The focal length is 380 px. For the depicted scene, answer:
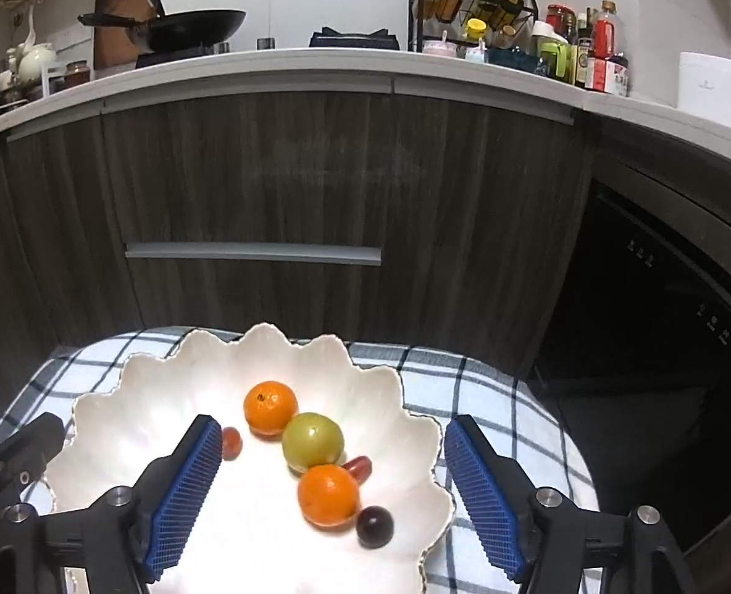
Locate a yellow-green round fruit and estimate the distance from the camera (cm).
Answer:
(313, 439), 25.7 cm

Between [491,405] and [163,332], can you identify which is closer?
[491,405]

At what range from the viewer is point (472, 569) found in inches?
8.35

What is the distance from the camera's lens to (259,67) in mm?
554

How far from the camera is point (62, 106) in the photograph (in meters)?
0.541

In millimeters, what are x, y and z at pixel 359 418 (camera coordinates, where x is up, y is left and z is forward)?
(-98, 4, 299)

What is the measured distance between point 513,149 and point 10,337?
4.249ft

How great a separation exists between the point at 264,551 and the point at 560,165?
773 millimetres

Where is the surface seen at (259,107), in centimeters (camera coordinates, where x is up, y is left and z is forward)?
(34.7, 18.4, 61.1)

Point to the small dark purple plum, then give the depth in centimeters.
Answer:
[376, 525], 21.7 centimeters

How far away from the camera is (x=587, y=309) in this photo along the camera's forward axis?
0.651 metres

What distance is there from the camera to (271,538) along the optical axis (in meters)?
0.226

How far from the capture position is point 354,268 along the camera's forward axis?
2.574 ft

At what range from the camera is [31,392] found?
0.291m

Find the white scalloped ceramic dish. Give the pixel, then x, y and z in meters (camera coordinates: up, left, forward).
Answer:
(105, 421), at (-0.100, 0.209, 0.245)

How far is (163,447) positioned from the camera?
27.2 cm

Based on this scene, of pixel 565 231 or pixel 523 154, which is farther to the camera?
pixel 565 231

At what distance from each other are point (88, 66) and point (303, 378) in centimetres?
143.3

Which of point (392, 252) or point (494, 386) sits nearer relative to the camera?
point (494, 386)

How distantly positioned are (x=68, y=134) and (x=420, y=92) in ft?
2.449
